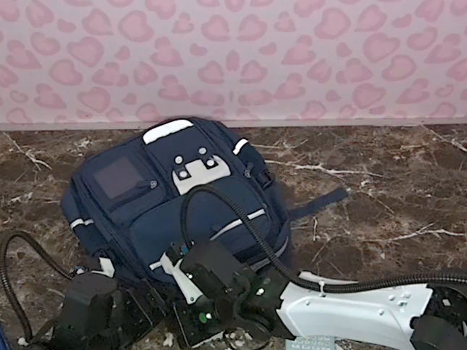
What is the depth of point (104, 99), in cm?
121.8
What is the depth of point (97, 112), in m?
1.248
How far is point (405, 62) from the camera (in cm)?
114.9
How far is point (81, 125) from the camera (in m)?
1.256
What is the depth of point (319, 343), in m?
0.889
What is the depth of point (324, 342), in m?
0.889
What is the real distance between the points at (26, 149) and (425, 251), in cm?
85.0
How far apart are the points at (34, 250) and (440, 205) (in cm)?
78.0
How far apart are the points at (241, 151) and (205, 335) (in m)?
0.440
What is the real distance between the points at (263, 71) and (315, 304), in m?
0.667
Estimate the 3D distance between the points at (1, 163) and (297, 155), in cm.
63.9
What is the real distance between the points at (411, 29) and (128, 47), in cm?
57.1
